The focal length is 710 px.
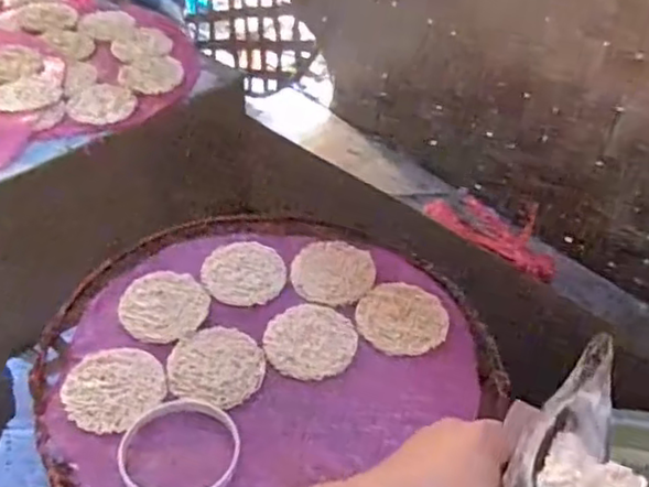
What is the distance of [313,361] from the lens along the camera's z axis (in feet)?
1.967

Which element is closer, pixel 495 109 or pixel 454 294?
pixel 454 294

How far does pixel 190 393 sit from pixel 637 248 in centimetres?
55.3

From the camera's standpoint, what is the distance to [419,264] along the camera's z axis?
70.2 cm

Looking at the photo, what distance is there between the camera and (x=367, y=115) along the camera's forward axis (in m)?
1.069

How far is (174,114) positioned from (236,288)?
0.970ft

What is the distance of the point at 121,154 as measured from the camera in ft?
2.690

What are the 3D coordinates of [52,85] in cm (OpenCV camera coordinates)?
(-33.0, -19.2, 85.0)

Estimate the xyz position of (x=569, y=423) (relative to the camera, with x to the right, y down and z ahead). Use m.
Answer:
(0.127, 0.093, 0.376)

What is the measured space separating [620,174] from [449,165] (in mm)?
246

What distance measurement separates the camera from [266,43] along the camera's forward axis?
1.086 m

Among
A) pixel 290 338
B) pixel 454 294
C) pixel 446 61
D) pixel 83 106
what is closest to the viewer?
pixel 290 338

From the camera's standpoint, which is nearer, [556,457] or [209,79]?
[556,457]

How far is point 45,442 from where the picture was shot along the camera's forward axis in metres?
0.528

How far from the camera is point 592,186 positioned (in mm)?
848

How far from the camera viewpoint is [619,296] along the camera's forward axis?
0.857m

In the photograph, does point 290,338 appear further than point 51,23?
No

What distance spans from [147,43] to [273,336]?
511 mm

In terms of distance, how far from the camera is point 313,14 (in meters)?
1.067

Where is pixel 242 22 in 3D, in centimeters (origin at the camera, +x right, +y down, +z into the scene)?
(-13.1, -35.5, 113.9)

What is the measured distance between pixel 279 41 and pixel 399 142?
9.36 inches

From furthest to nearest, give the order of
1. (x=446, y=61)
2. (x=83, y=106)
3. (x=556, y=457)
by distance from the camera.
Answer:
(x=446, y=61) > (x=83, y=106) > (x=556, y=457)

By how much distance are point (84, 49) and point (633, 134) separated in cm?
68.8
